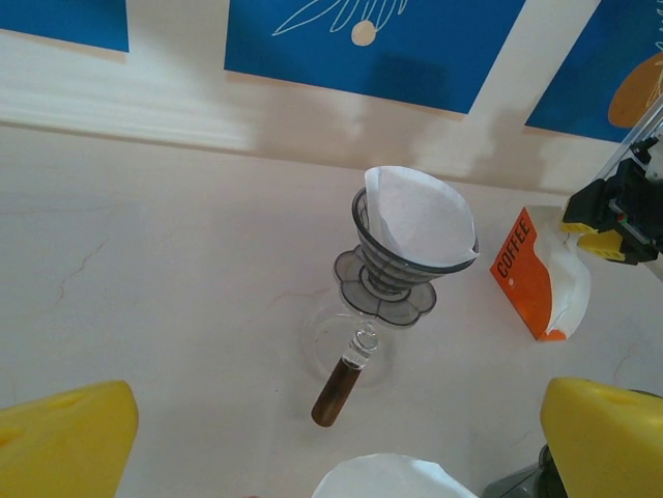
the point at (305, 327) minus the grey dripper located at (398, 265) depth (centimeters): 16.4
estimated 3D distance, the point at (305, 327) to the grey dripper located at (398, 265) (centimeters): 19.6
viewer distance to the point at (535, 196) (centimeters): 83.6
